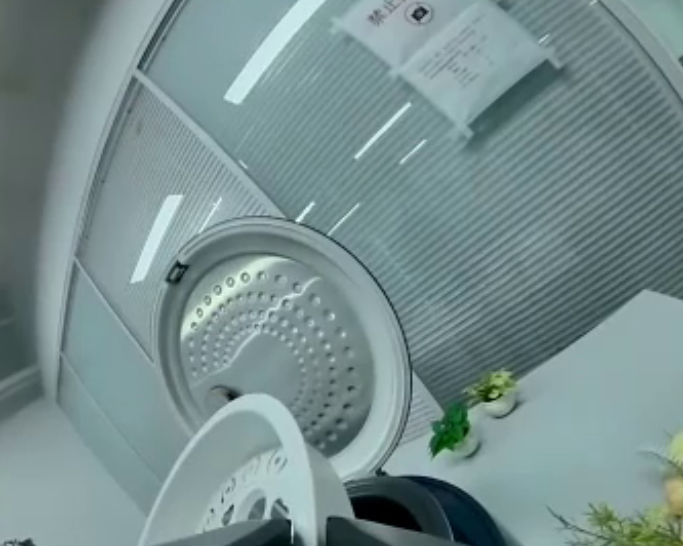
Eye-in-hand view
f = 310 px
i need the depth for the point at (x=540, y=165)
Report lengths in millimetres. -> 679 millimetres
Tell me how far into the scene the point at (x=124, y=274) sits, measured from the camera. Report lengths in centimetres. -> 126.0 centimetres
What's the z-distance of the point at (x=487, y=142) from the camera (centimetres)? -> 71.9 centimetres
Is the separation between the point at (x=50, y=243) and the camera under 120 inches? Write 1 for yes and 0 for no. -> 1
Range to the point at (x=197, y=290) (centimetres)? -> 27.3 centimetres
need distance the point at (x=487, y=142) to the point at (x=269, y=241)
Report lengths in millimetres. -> 682 millimetres
